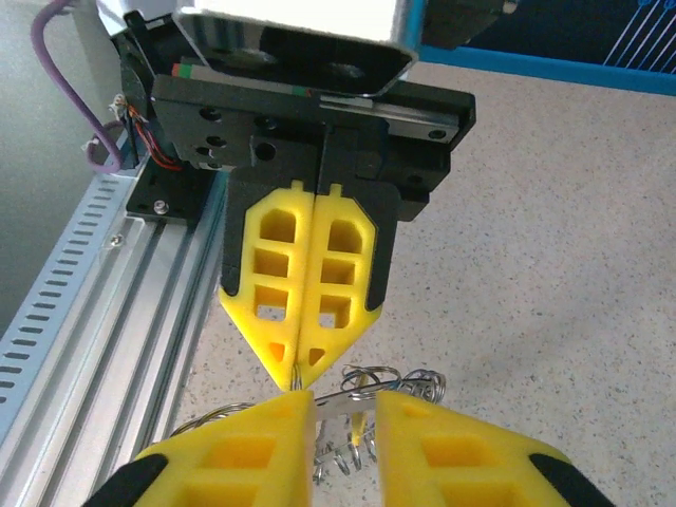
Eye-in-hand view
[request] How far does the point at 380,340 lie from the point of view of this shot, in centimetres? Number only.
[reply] 35.2
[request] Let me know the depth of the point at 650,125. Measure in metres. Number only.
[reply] 0.561
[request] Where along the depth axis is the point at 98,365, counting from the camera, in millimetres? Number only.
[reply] 320
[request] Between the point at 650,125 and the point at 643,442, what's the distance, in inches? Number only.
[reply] 17.5
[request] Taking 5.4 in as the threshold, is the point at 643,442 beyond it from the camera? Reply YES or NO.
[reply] YES
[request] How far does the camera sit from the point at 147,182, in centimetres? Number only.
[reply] 41.3
